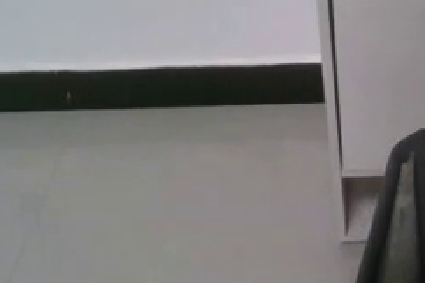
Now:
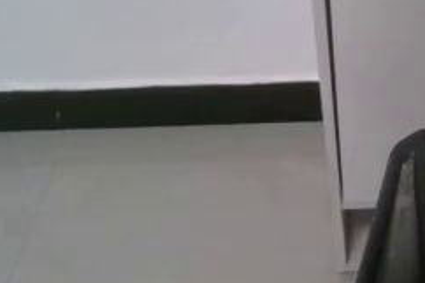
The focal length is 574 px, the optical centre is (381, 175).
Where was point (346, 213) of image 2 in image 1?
[346, 182]
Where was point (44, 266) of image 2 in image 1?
[56, 238]
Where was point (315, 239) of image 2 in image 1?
[316, 213]
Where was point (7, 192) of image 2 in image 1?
[20, 169]
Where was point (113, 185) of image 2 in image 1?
[121, 163]
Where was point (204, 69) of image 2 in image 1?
[209, 51]
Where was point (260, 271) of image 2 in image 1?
[264, 242]
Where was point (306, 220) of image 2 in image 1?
[307, 195]
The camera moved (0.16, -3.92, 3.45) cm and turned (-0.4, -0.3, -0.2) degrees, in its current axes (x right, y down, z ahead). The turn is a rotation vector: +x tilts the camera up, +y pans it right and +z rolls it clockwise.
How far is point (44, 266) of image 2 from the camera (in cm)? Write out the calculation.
Match in image 1: (56, 238)
Lens distortion: small
Corrected for the turn = (56, 238) rotated by (0.4, 0.3, 0.2) degrees = (60, 233)
Shift in y = 233 − 266 = -33 px
Pixels from centre = 233 − 175 = 58 px
Depth = (focal length × move down − pixels from centre × move ahead) ÷ shift = (574 × (-3.92) − 58 × 3.45) ÷ (-33) = (-2250.08 − 200.1) ÷ (-33) = -2450.18 ÷ (-33) = 74.2 cm
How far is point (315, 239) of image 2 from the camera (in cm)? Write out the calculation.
Match in image 1: (316, 213)
Lens distortion: small
Corrected for the turn = (316, 213) rotated by (0.4, 0.3, 0.2) degrees = (319, 209)
Shift in y = 209 − 239 = -30 px
Pixels from centre = 209 − 175 = 34 px
Depth = (focal length × move down − pixels from centre × move ahead) ÷ shift = (574 × (-3.92) − 34 × 3.45) ÷ (-30) = (-2250.08 − 117.3) ÷ (-30) = -2367.38 ÷ (-30) = 78.9 cm
